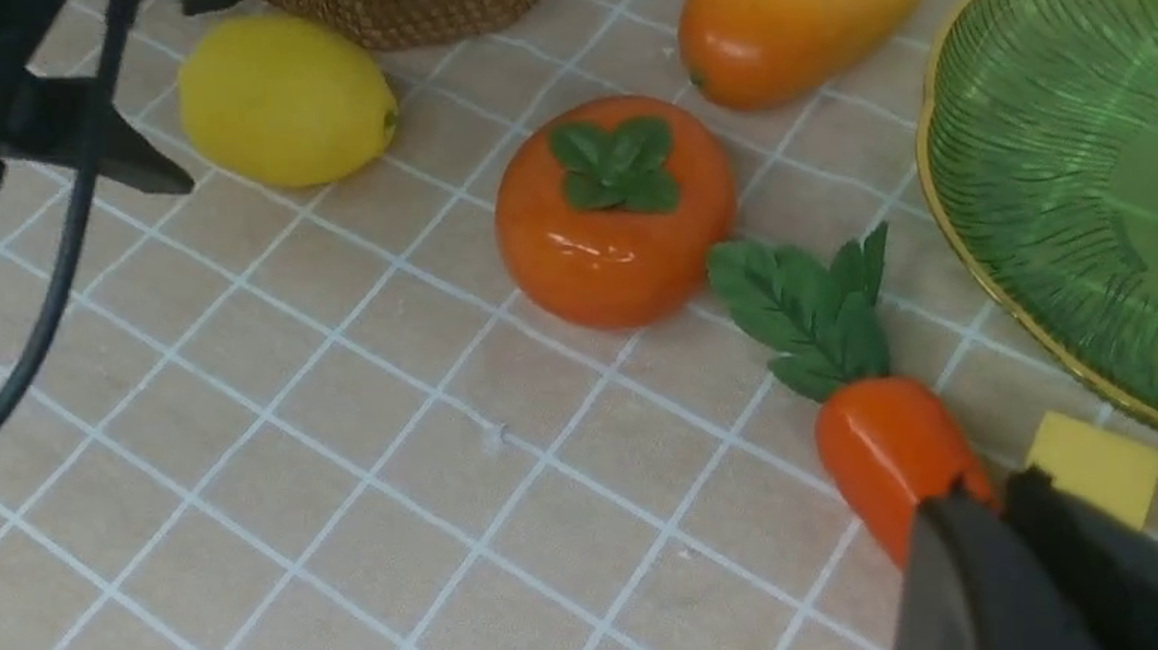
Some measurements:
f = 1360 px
1. Toward which side of the frame must the lemon be moved to get to the carrot? Say left or right.
right
2. Is the lemon too wide for fingers limited to a 10 centimetres opening? Answer yes or no.
no
3. To be placed on the carrot, does the lemon have to go down or up in the frame?
down
